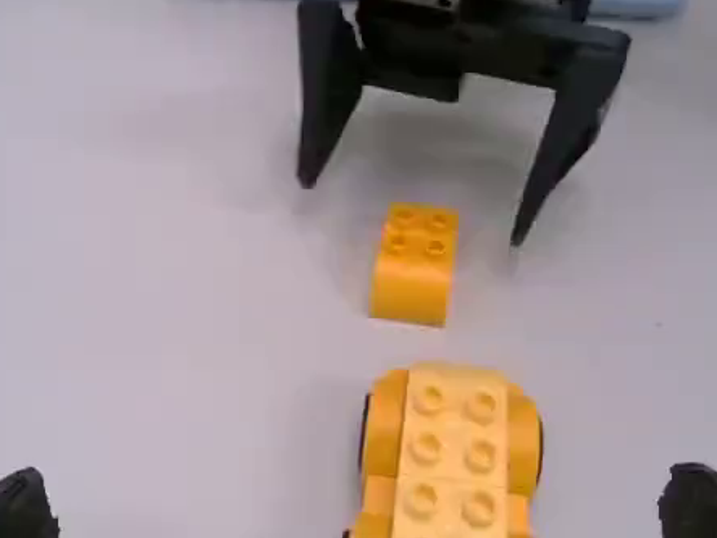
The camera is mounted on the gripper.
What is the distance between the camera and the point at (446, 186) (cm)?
32.1

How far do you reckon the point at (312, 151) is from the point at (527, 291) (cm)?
11.2

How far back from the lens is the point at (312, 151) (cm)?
27.6

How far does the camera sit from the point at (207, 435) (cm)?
23.2

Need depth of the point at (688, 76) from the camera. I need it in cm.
38.9

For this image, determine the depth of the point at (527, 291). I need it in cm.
27.7

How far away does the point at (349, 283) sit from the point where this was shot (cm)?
28.0

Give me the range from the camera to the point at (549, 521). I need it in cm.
21.2

